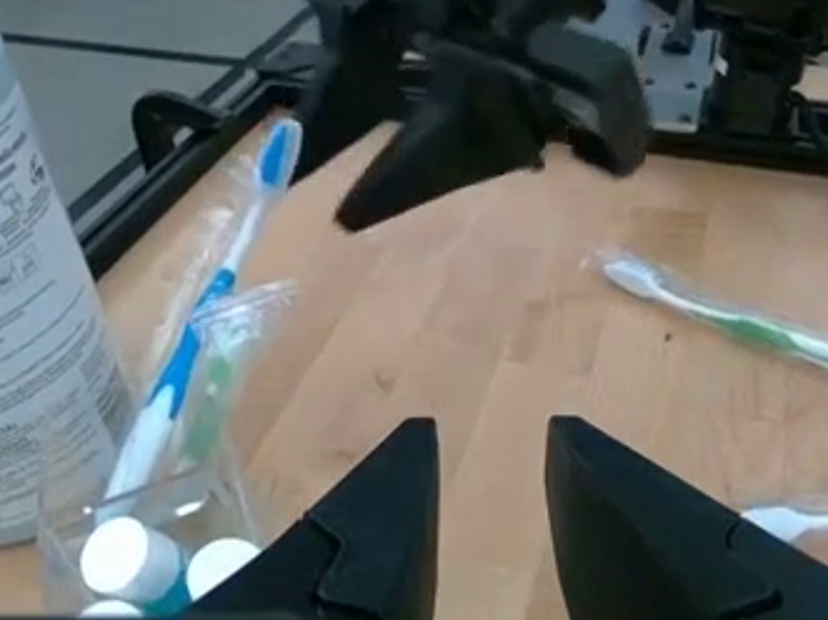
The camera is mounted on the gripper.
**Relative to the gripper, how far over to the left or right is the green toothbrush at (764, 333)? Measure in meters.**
About 0.172 meters right.

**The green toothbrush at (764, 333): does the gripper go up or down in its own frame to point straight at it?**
The gripper should go down.

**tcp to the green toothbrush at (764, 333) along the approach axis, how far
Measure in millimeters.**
I'd say 294 millimeters.

